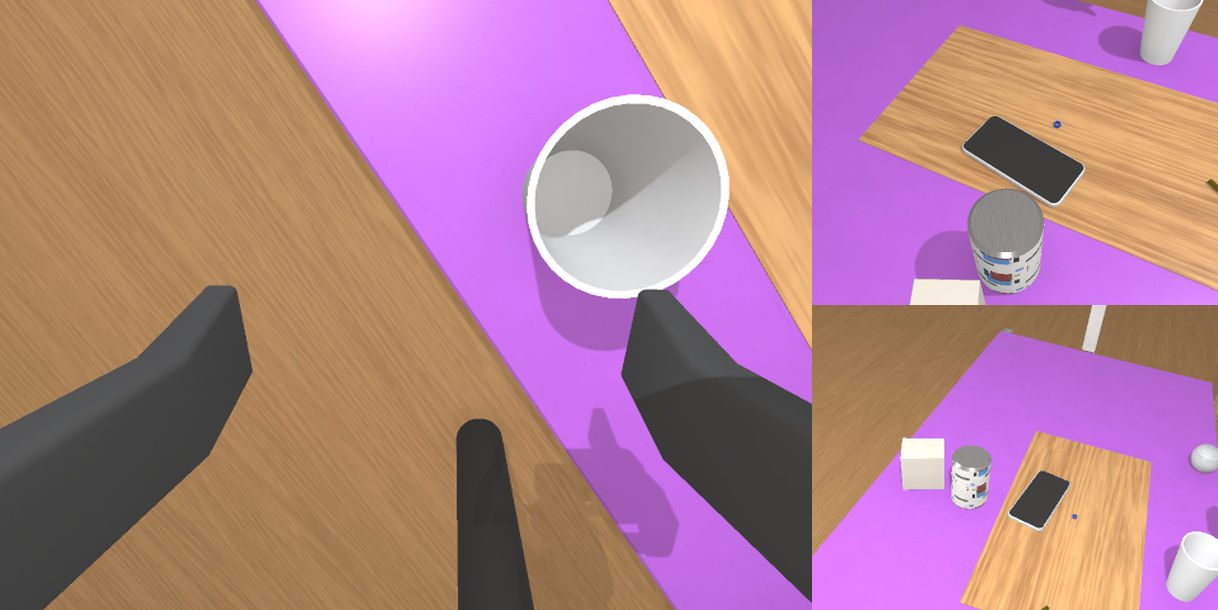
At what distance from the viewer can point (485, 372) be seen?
3.337ft

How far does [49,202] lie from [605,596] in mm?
1329

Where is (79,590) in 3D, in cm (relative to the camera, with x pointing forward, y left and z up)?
(121.0, 70.2, -61.6)

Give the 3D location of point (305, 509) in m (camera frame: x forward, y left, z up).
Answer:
(1.118, 0.201, -0.420)

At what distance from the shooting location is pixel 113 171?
3.256 feet

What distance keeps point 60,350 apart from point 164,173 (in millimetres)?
410

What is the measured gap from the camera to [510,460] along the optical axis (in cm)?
105.4

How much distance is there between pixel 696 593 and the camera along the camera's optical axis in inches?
14.36

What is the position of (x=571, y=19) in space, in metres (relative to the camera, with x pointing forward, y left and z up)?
(0.291, -0.092, 0.156)

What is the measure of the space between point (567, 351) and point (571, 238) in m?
0.07

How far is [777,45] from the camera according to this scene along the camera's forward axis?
11.14 inches

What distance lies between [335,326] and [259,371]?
17.7 centimetres

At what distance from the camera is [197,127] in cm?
96.2

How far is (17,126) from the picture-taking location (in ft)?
3.25

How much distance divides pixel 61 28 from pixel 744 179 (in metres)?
1.08

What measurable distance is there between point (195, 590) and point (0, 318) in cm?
67.8

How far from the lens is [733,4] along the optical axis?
28.1cm

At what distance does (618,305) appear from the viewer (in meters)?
0.32
